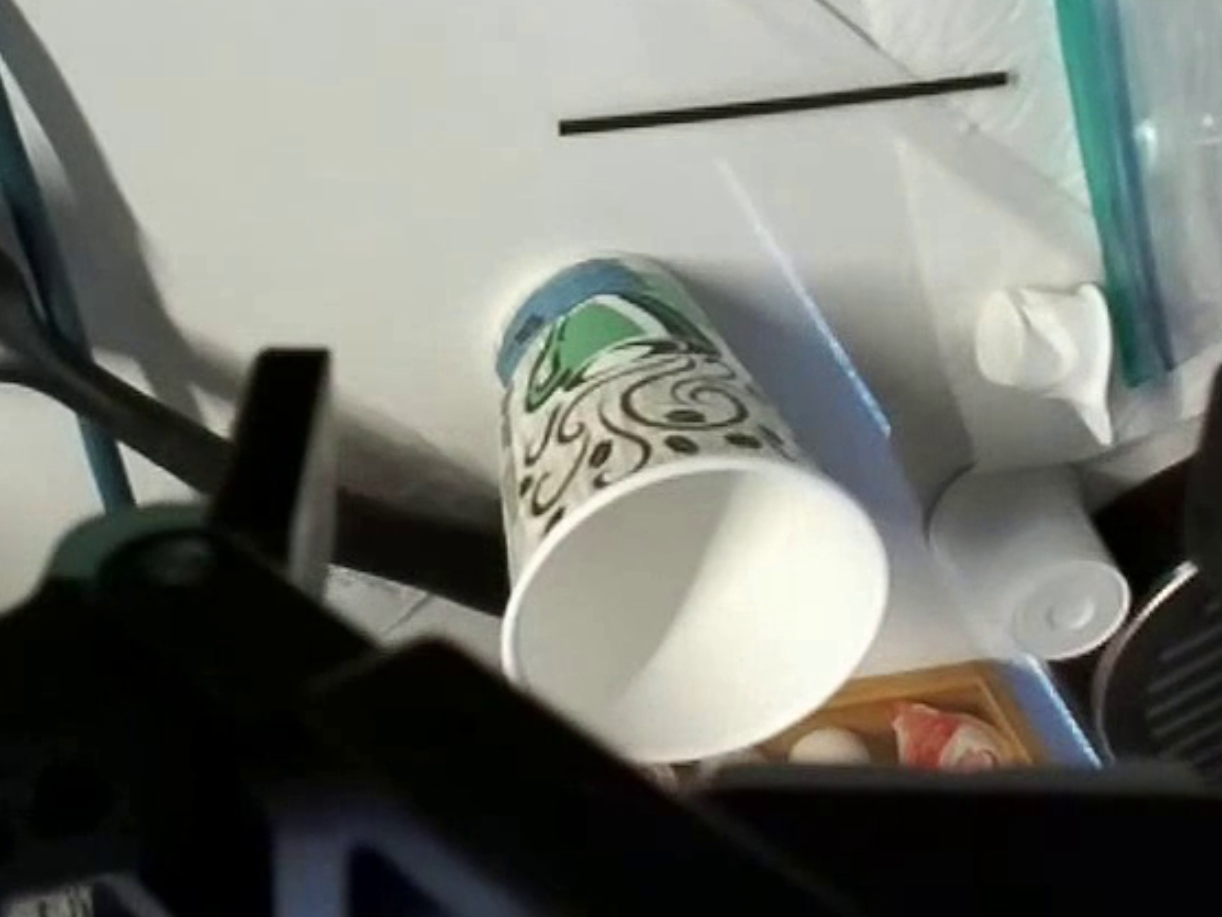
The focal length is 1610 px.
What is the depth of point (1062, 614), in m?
0.47
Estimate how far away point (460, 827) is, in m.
0.08
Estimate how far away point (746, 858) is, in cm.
7.8
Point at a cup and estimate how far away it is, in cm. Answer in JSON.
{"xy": [695, 557], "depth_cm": 41.5}
